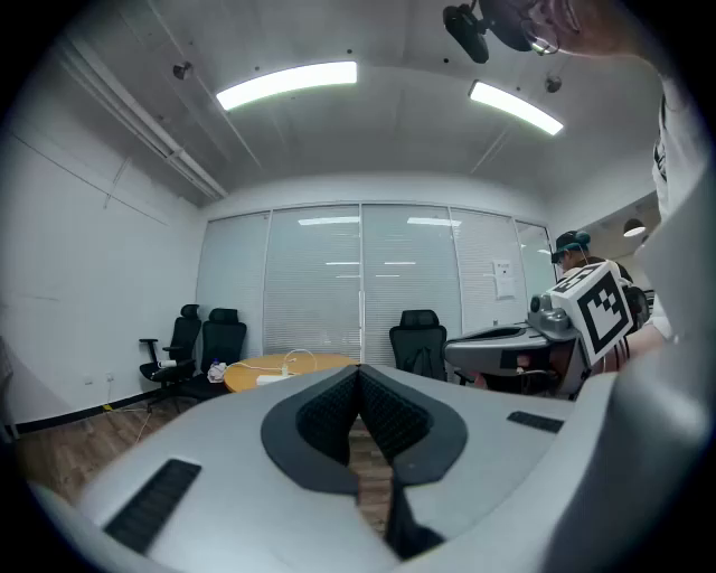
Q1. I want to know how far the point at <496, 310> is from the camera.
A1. The camera sees the point at <496, 310> at a depth of 162.2 cm.

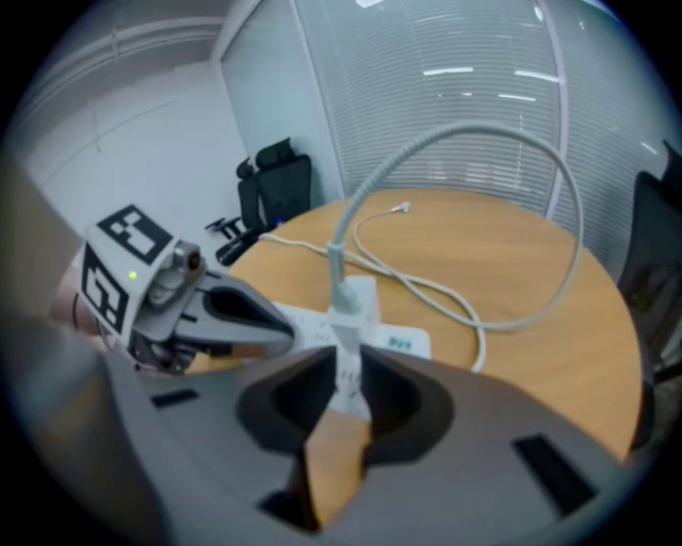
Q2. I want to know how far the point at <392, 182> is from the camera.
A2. The camera sees the point at <392, 182> at a depth of 75.9 cm.

